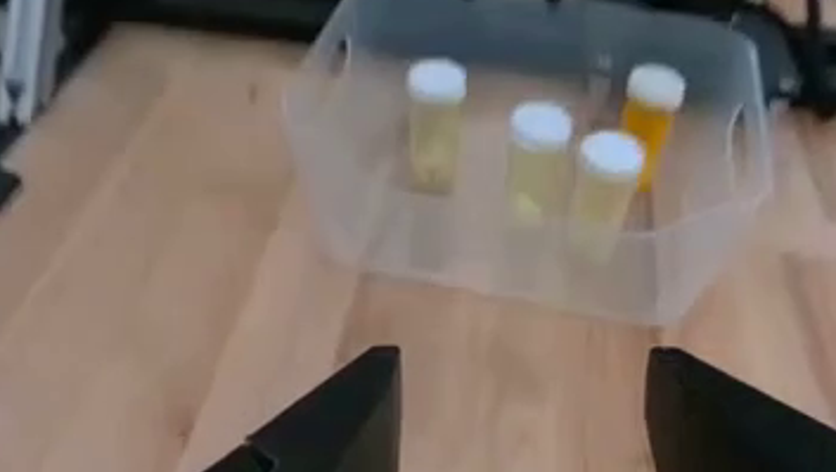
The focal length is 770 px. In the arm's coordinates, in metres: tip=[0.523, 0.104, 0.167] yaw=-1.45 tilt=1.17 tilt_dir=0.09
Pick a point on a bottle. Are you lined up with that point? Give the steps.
Bottle: at (436, 77)
Where the gripper would land, going straight down: below the picture
Gap right in the picture: about -0.015 m
Gap up in the picture: about 0.241 m
Picture right, in the arm's axes = (cos(yaw), sin(yaw)) = (cos(-1.45), sin(-1.45)) = (0.121, -0.993)
Picture up, in the arm's axes = (-sin(yaw), cos(yaw)) = (0.993, 0.121)
Move = gap right * picture right + gap up * picture up = -0.015 * (0.121, -0.993) + 0.241 * (0.993, 0.121) = (0.237, 0.044) m
Goal = tip + move = (0.523, 0.104) + (0.237, 0.044) = (0.760, 0.148) m
Distance to move = sqrt(0.237^2 + 0.044^2) = 0.241 m
Lined up (within 0.02 m)? 0.241 >= 0.02, so no
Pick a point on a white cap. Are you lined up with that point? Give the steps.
White cap: at (659, 86)
Where the gripper would land, going straight down: below the picture
Gap right in the picture: about 0.089 m
Gap up in the picture: about 0.246 m
Picture right, in the arm's axes = (cos(yaw), sin(yaw)) = (cos(-1.45), sin(-1.45)) = (0.121, -0.993)
Picture up, in the arm's axes = (-sin(yaw), cos(yaw)) = (0.993, 0.121)
Move = gap right * picture right + gap up * picture up = 0.089 * (0.121, -0.993) + 0.246 * (0.993, 0.121) = (0.255, -0.059) m
Goal = tip + move = (0.523, 0.104) + (0.255, -0.059) = (0.778, 0.045) m
Distance to move = sqrt(0.255^2 + (-0.059)^2) = 0.262 m
Lined up (within 0.02 m)? 0.262 >= 0.02, so no
